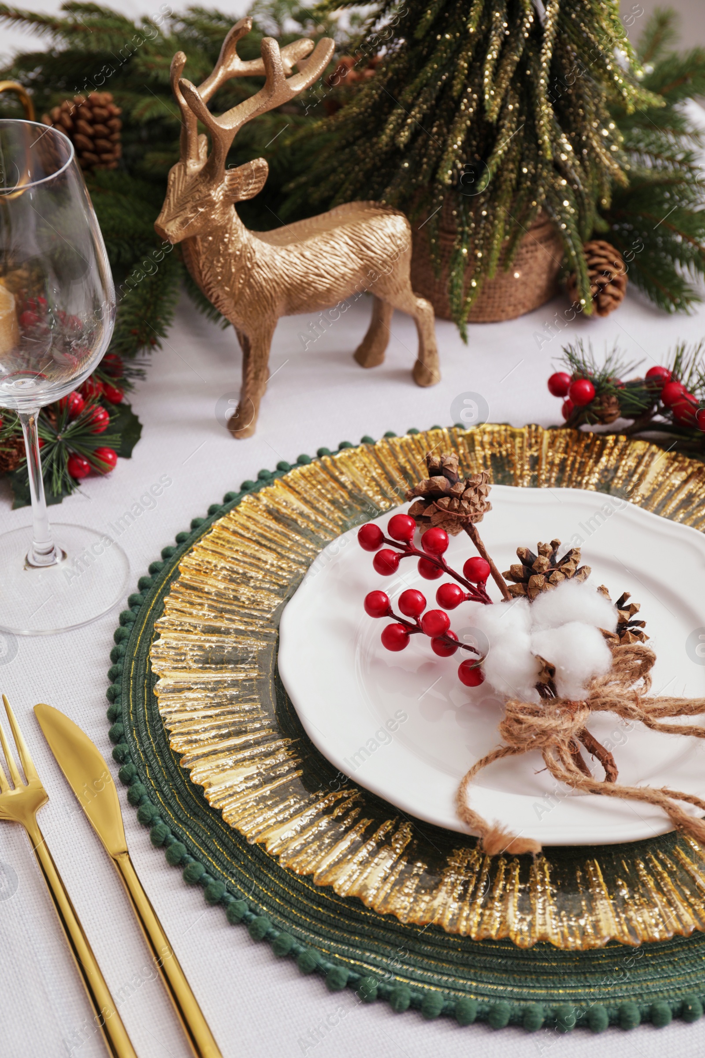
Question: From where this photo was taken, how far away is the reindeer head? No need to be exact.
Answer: 0.70 metres

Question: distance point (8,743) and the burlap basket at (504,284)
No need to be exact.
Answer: 0.41 metres

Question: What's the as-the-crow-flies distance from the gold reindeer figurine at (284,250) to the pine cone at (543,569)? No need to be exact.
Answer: 0.24 metres

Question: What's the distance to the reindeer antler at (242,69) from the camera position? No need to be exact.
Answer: 0.71 metres

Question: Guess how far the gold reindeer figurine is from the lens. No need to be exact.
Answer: 0.75 metres

